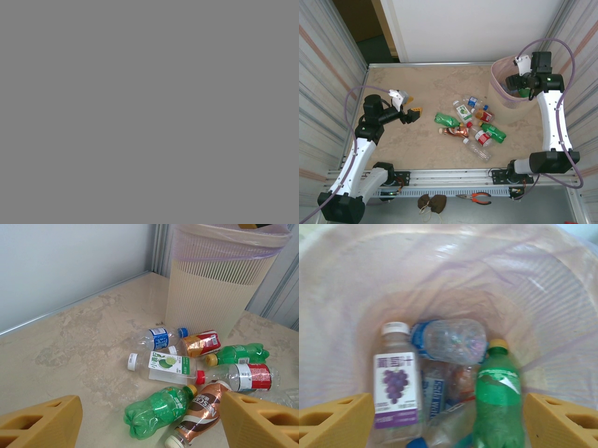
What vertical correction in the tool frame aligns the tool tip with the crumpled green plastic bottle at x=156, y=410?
18.4 cm down
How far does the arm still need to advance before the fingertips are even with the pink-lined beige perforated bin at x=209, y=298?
36.1 cm
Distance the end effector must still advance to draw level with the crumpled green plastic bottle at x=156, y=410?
15.5 cm
